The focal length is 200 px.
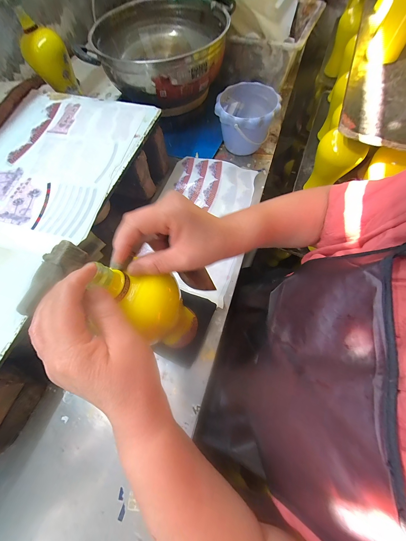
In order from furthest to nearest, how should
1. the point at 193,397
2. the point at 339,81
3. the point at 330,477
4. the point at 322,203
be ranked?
1. the point at 339,81
2. the point at 193,397
3. the point at 322,203
4. the point at 330,477

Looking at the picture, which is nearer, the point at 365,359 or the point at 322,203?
the point at 365,359

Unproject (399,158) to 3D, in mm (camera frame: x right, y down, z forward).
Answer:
(432, -248, 448)

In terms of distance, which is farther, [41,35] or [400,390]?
[41,35]

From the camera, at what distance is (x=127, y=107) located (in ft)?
1.573

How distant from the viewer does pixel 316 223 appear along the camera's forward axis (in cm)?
30.1

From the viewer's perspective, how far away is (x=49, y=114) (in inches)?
19.42

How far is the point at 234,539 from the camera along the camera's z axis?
0.182m

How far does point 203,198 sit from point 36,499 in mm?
655

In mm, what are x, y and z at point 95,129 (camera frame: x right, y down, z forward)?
(-240, -316, 456)

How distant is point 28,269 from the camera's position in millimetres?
338

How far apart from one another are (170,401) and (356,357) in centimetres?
31.2

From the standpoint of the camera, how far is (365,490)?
0.147 metres

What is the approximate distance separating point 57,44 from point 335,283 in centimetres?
80.4

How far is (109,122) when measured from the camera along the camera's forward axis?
1.509 feet

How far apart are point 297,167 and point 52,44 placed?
1.148 metres

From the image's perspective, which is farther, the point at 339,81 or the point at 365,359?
the point at 339,81

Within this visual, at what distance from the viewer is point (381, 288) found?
178 mm

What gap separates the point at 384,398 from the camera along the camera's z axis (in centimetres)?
15.2

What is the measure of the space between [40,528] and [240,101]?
3.181 ft

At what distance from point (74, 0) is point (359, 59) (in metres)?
1.041

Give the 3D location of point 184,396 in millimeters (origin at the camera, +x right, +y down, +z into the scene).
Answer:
(-34, 229, 371)

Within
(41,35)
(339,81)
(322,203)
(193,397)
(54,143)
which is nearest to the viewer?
(322,203)
